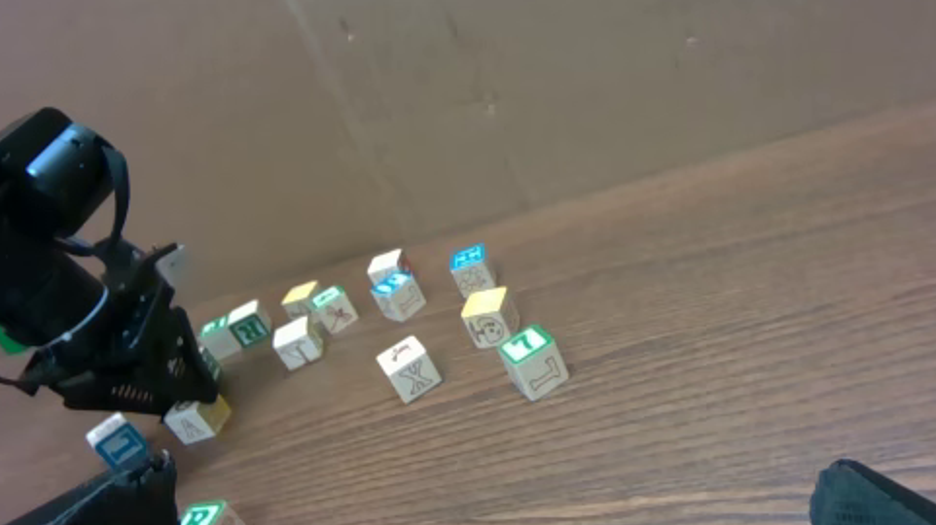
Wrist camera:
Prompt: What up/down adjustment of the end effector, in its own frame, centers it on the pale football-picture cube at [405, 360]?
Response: 6.7 in down

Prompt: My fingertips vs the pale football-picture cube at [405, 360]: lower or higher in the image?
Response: lower

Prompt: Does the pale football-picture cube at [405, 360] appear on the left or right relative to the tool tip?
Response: left

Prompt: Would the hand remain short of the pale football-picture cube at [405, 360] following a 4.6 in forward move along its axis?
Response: yes

